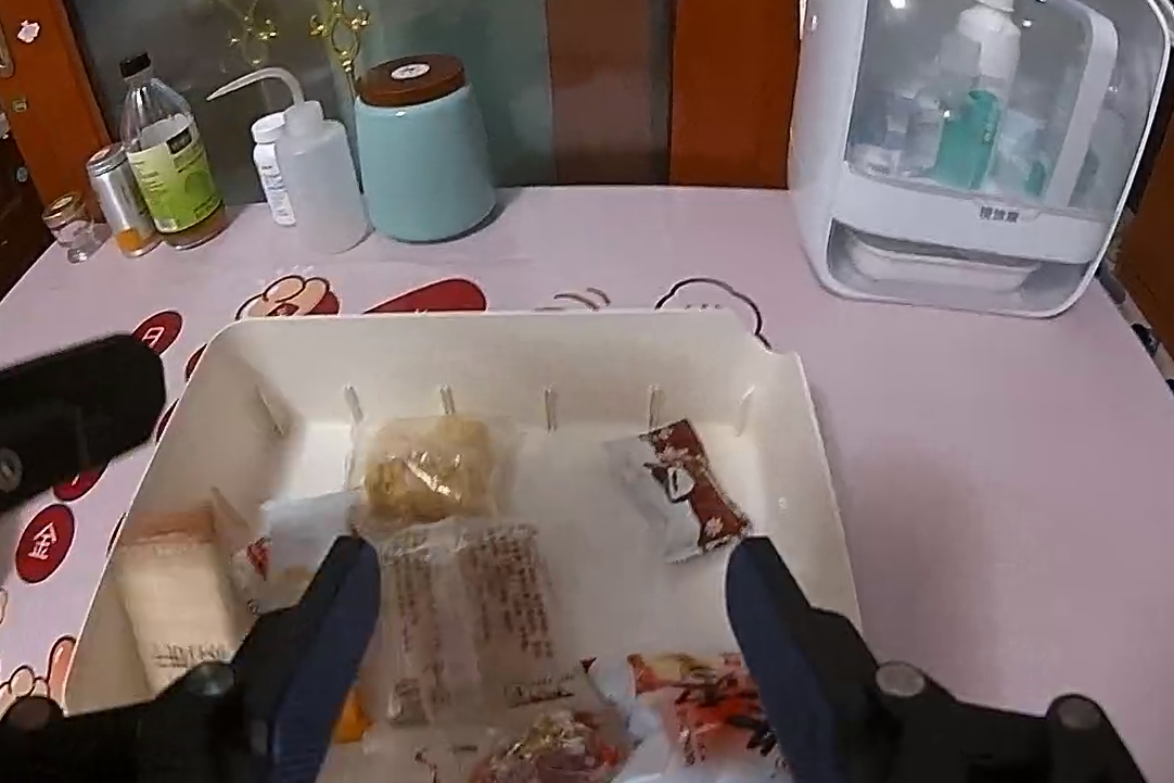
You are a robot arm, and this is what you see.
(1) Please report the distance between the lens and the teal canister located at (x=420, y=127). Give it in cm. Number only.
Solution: 46.6
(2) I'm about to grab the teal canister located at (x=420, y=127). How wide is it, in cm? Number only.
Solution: 10.2
